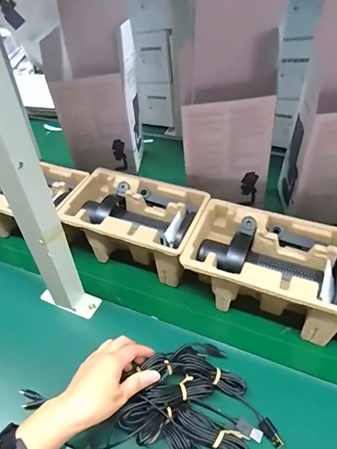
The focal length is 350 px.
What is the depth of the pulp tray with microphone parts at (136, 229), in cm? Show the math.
Edge pixels: (63, 201), (186, 244)
Actual size ≈ 23.0 cm
Size in the image = √((186 - 63)² + (244 - 201)²) = 130 px
Distance from the camera = focal length · actual size / size in the image = 350 · 23.0 / 130 = 61.9 cm
